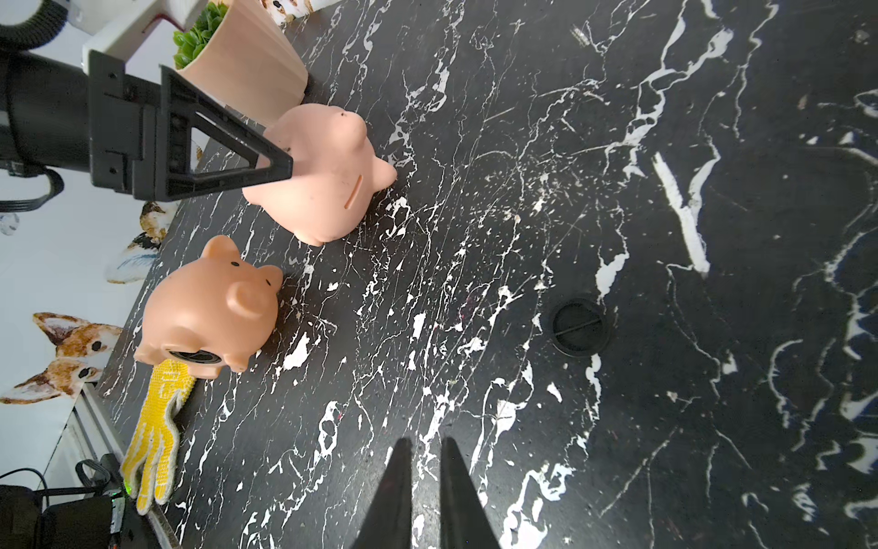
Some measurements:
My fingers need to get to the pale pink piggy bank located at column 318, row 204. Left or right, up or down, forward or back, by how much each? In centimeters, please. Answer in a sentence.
Using the gripper's own axes, the move from the fingertips to the pale pink piggy bank located at column 318, row 204 is 9 centimeters left, 2 centimeters up and 20 centimeters forward.
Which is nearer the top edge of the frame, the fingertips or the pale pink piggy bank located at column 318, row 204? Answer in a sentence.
The pale pink piggy bank located at column 318, row 204 is nearer the top of the frame than the fingertips.
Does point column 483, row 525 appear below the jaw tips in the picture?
Yes.
